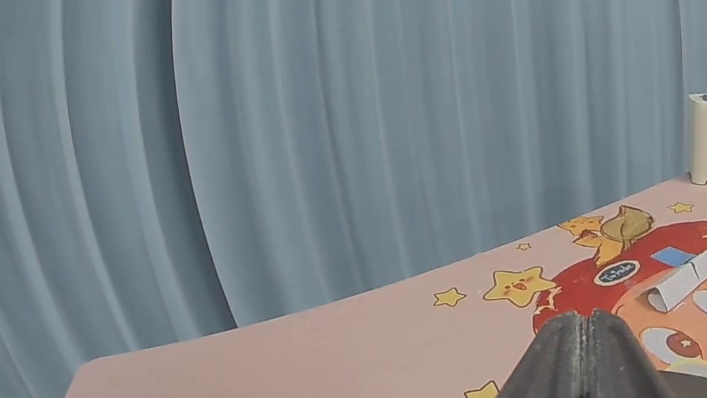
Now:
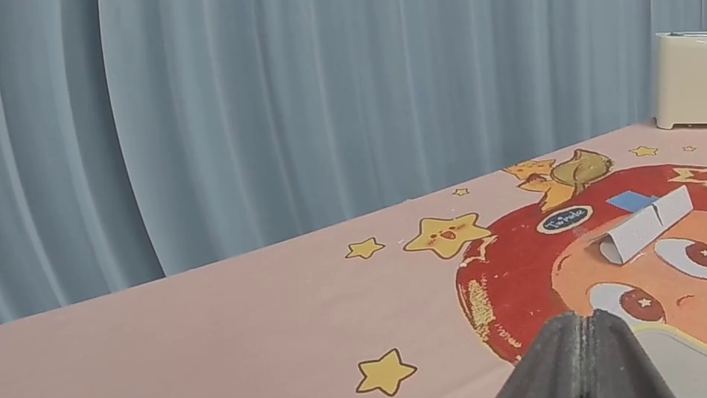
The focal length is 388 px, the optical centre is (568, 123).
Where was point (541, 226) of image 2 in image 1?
[598, 278]
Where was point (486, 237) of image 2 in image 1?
[552, 288]
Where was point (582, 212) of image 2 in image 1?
[630, 266]
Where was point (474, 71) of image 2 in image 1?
[520, 124]
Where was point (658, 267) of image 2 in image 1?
[696, 314]
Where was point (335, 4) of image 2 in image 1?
[394, 64]
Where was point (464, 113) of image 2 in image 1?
[510, 163]
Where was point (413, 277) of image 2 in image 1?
[496, 323]
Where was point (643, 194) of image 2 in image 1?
[682, 249]
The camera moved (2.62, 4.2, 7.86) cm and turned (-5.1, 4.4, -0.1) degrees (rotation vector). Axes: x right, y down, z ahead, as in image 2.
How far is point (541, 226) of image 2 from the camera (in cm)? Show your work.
Match in image 1: (598, 278)
Lens distortion: too large to triangulate
Depth ~ 36.9 cm
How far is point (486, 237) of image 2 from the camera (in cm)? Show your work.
Match in image 1: (552, 288)
Lens distortion: too large to triangulate
Depth ~ 35.2 cm
